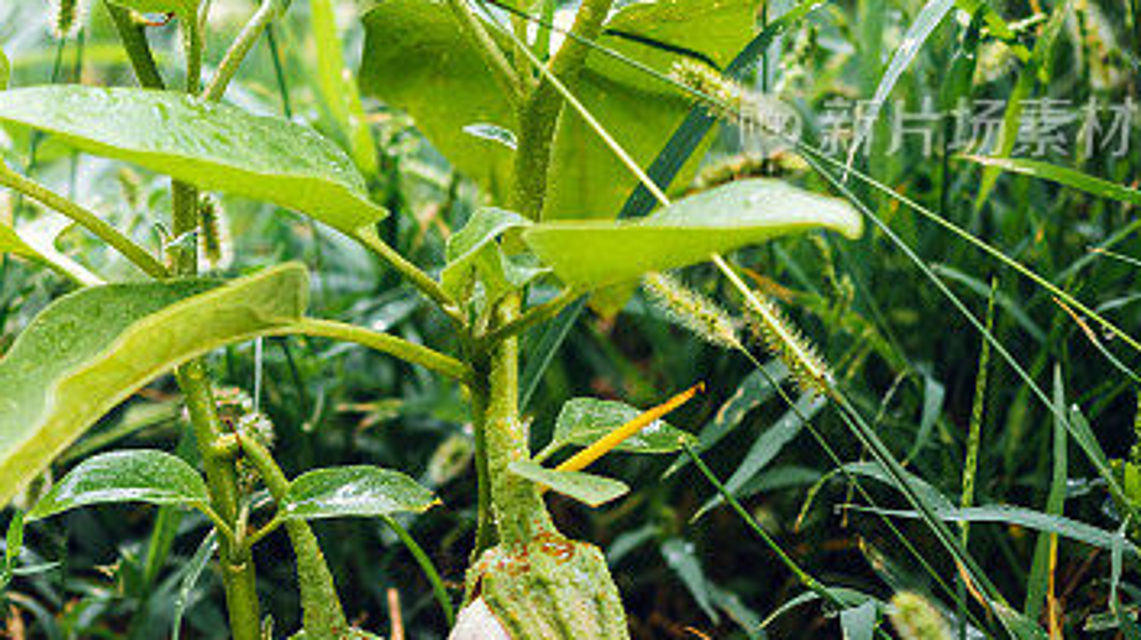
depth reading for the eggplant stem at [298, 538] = 75.8 centimeters
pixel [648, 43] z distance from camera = 76.3 centimeters
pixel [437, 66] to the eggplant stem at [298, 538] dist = 14.5 centimeters
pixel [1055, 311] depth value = 87.5 centimeters
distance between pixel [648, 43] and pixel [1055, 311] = 19.9 centimeters
